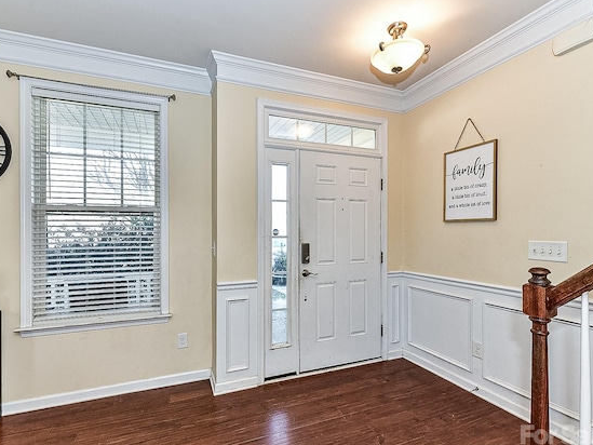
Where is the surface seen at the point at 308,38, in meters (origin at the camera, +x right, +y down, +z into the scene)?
(0.08, -1.30, 2.39)

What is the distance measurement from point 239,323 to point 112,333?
0.98 metres

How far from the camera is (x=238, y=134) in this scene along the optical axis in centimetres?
269

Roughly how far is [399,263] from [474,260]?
0.80 meters

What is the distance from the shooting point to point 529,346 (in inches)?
89.7

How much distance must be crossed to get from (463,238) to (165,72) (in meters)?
2.78

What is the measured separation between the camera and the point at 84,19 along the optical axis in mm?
2136

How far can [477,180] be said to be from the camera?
2611 mm

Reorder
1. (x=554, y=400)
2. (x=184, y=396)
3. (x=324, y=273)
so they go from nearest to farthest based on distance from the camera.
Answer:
(x=554, y=400) < (x=184, y=396) < (x=324, y=273)

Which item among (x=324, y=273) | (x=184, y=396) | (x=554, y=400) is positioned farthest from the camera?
(x=324, y=273)

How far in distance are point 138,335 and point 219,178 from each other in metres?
1.42

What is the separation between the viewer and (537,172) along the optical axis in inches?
88.1

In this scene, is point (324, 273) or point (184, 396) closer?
point (184, 396)

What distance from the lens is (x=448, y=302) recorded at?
2.88 metres

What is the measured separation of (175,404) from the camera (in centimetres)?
241

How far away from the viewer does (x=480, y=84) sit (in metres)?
2.62

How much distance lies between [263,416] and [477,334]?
5.72 ft

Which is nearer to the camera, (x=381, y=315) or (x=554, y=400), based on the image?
(x=554, y=400)

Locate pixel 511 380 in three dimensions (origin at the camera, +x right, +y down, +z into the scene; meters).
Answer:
(1.51, 1.11, 2.37)

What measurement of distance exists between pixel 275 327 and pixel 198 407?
2.75 feet

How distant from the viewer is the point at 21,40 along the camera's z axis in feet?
7.47

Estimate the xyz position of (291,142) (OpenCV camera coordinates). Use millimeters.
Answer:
(-50, -694, 2887)

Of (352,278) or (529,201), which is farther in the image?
(352,278)
